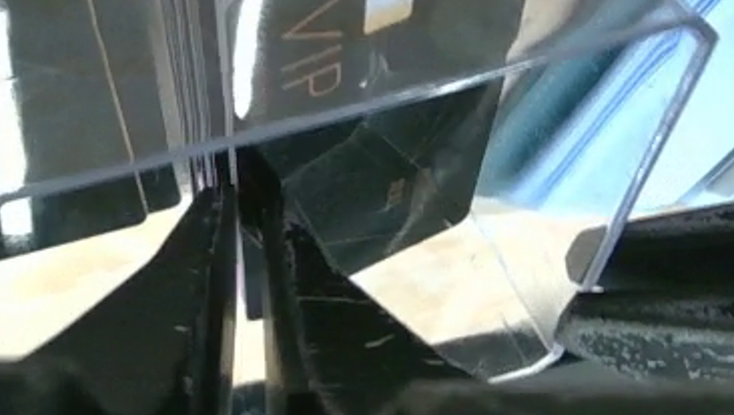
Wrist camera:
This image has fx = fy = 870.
- In this picture, how far from the camera is the surface at (193, 255)?
A) 37 centimetres
B) 11 centimetres
C) 20 centimetres
D) 68 centimetres
- B)
- What distance is there between the surface at (193, 255) and the surface at (365, 17)?
A) 4 centimetres
B) 2 centimetres
- A)
- At what distance from the camera does the surface at (632, 135) appear?
A) 22 centimetres
B) 34 centimetres
C) 54 centimetres
D) 84 centimetres
- A)
- Say how far the surface at (624, 127) is from the surface at (345, 67).
A) 33 centimetres
B) 24 centimetres
C) 12 centimetres
D) 17 centimetres
- C)
